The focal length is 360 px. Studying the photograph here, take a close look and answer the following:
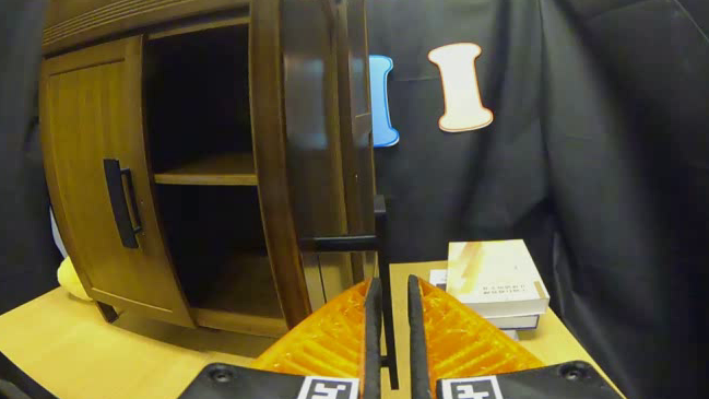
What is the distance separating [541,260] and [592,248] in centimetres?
27.4

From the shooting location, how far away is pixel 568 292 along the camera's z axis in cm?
90.3

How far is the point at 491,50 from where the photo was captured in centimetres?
97.8

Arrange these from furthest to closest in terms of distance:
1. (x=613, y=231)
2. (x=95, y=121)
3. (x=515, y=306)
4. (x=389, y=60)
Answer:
(x=389, y=60) → (x=613, y=231) → (x=515, y=306) → (x=95, y=121)

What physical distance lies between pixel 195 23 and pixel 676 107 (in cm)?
79.9

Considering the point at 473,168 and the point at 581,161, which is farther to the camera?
the point at 473,168

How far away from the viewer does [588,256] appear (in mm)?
806

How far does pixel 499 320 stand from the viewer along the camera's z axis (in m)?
0.530

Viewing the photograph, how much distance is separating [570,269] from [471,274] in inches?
20.78

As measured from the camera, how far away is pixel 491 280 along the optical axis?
583 mm

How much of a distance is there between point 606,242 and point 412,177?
0.627 m

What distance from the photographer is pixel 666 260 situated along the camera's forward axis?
512 millimetres

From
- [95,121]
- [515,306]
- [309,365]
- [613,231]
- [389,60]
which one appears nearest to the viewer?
[309,365]

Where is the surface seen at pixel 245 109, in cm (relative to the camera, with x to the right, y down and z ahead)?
(-23.7, -20.6, 70.0)

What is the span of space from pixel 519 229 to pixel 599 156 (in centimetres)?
43.9

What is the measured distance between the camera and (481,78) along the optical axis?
1.005 m

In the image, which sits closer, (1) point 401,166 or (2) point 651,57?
(2) point 651,57

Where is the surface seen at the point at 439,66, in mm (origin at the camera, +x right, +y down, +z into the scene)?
(266, -469, 1000)

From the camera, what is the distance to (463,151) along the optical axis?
1.073 meters

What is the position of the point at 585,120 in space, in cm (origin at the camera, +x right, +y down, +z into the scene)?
(61.4, -21.3, 76.8)

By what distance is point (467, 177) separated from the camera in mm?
1098

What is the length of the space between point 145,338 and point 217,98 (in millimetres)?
585

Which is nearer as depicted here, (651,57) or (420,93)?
(651,57)
